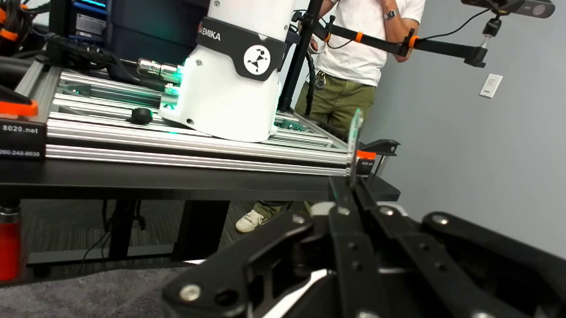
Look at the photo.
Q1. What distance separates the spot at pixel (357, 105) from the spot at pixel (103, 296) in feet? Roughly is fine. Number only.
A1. 5

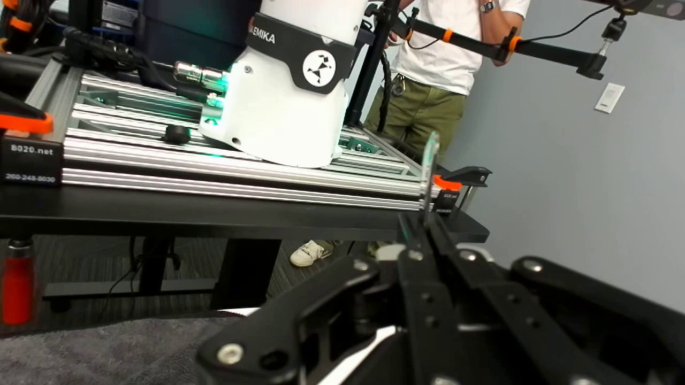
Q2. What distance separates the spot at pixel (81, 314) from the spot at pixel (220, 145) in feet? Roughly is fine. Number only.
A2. 4

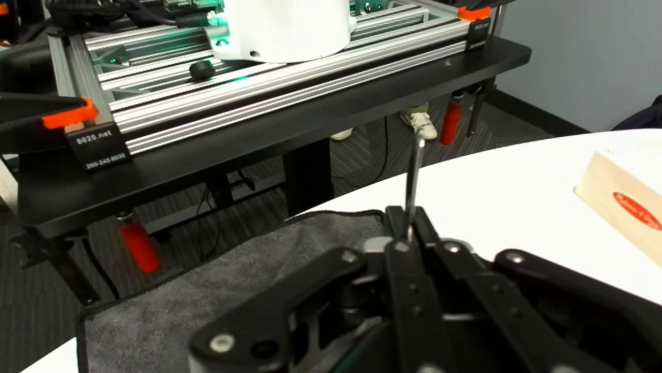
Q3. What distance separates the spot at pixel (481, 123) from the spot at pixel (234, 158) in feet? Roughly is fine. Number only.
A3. 6

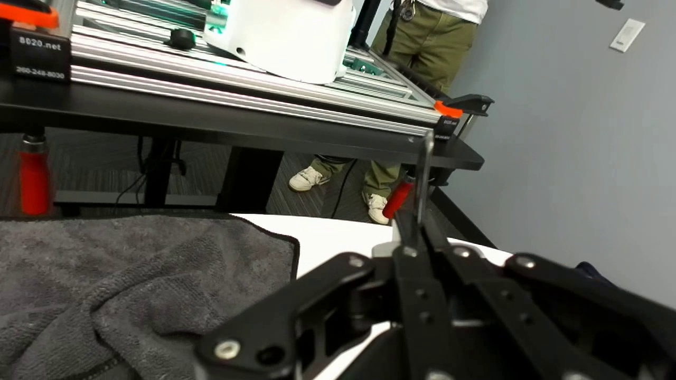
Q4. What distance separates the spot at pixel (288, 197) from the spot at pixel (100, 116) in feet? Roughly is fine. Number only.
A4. 5

